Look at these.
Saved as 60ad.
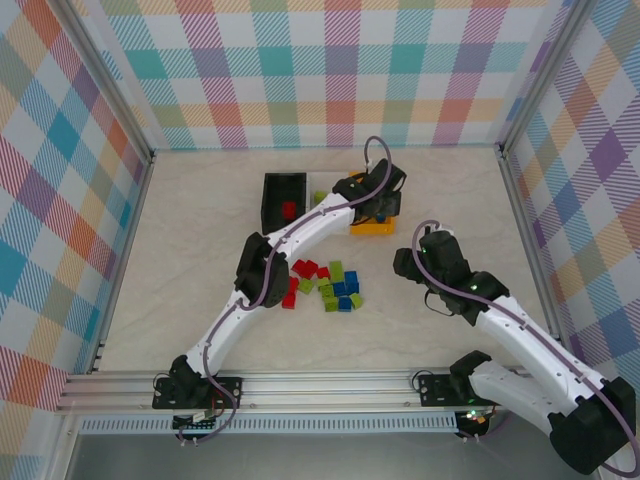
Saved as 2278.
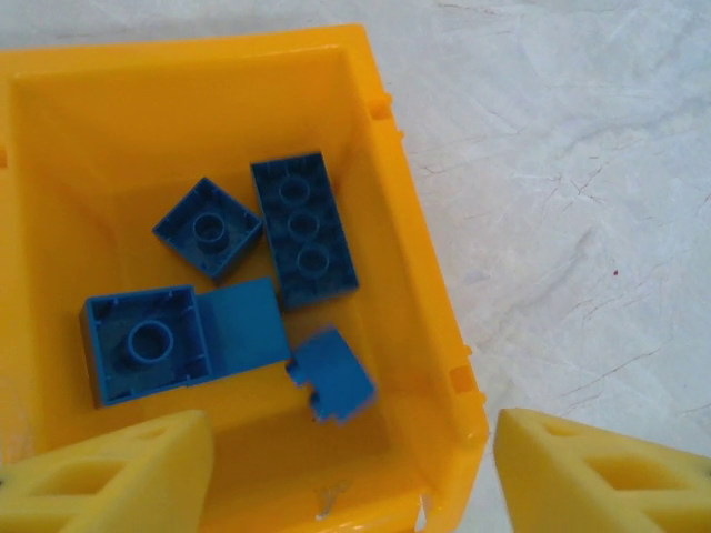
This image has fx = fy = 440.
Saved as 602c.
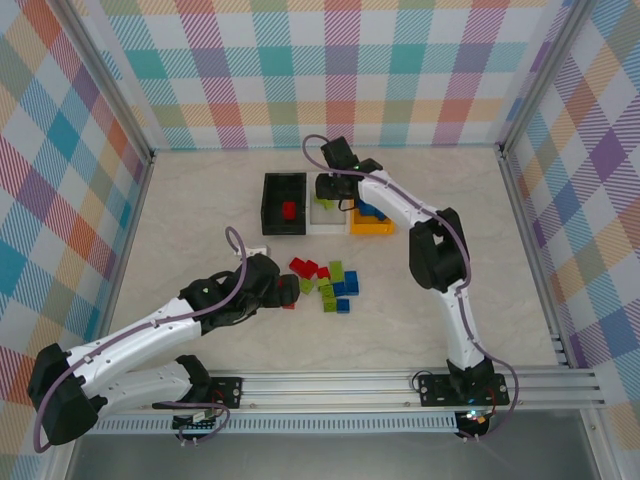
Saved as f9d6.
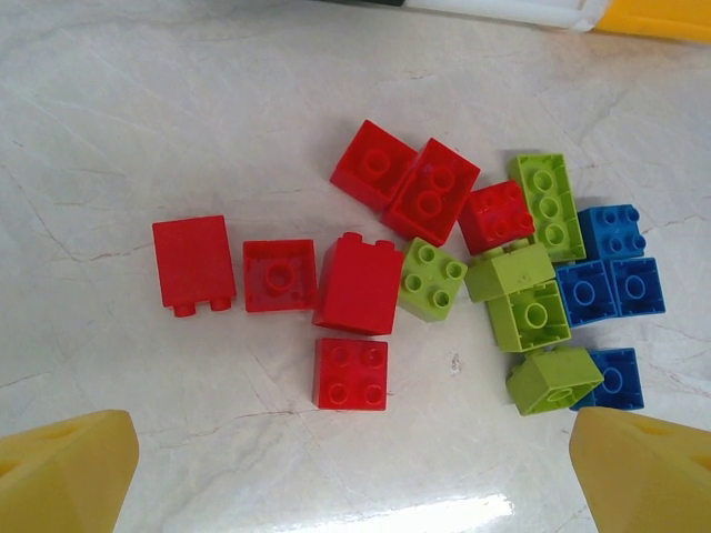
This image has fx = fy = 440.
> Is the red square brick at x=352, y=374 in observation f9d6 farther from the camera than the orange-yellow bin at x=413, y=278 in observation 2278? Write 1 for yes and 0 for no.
1
